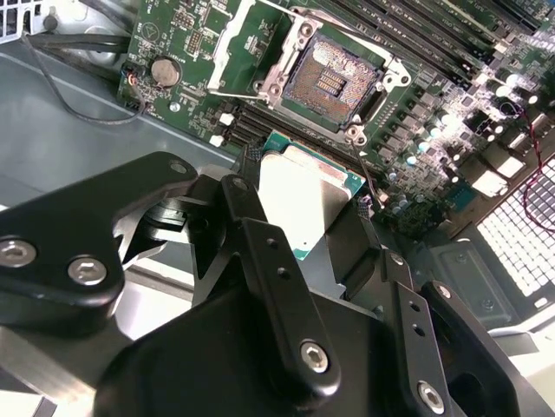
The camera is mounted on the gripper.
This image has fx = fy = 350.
point (480, 83) z distance from camera: 9 inches.
range point (216, 96) to point (346, 279): 7 inches.
real distance point (547, 144) to the cpu cover seen at (223, 54): 10 inches.
